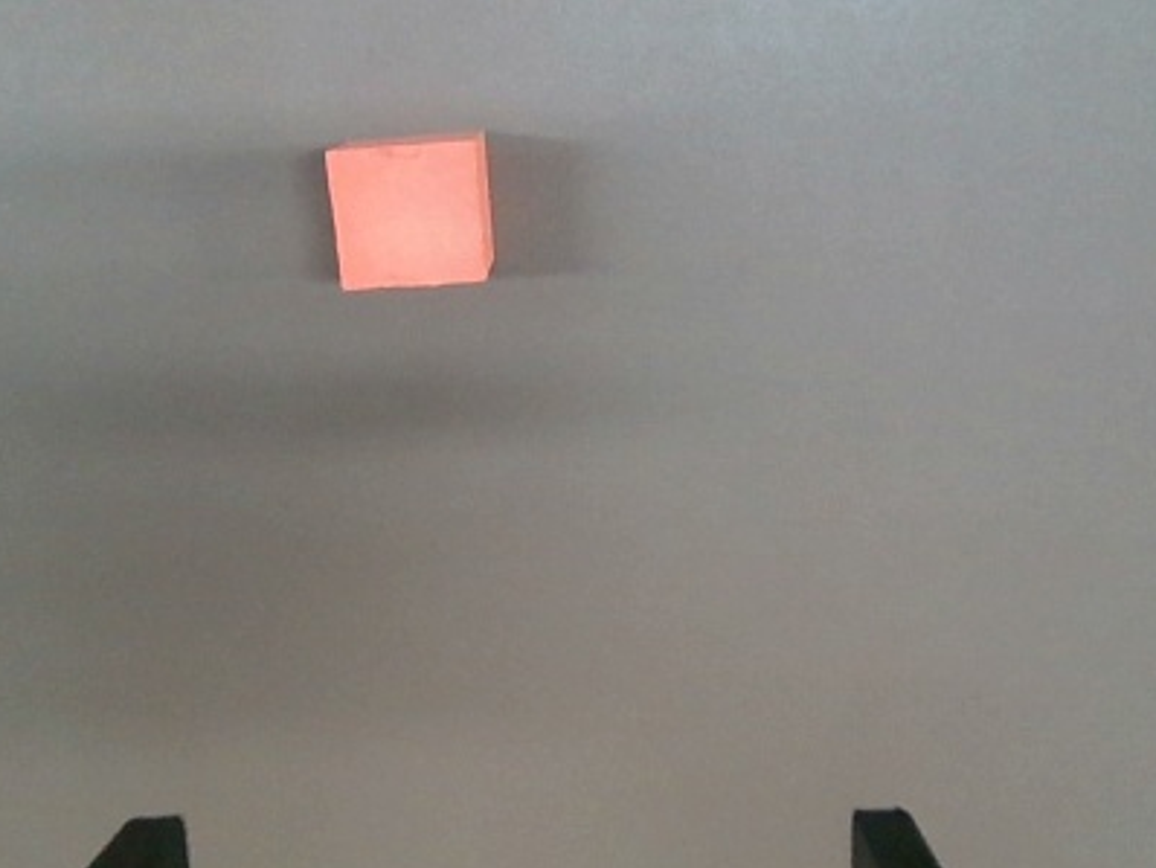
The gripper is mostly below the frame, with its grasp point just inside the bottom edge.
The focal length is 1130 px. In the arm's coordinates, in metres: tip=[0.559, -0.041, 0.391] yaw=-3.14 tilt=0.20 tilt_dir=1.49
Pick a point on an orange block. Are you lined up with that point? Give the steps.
Orange block: pixel (410, 210)
Spot straight below the gripper: (578, 288)
Offset right in the picture ≈ -0.068 m
Offset up in the picture ≈ 0.046 m
Picture right, in the arm's axes = (cos(yaw), sin(yaw)) = (cos(-3.14), sin(-3.14)) = (-1.000, -0.002)
Picture up, in the arm's axes = (-sin(yaw), cos(yaw)) = (0.002, -1.000)
Move = offset right × picture right + offset up × picture up = -0.068 × (-1.000, -0.002) + 0.046 × (0.002, -1.000) = (0.068, -0.046) m
New position = tip + move = (0.559, -0.041) + (0.068, -0.046) = (0.627, -0.087) m
Length of the move = √(0.068² + (-0.046)²) = 0.082 m
Lined up (within 0.02 m)? 0.082 ≥ 0.02, so no
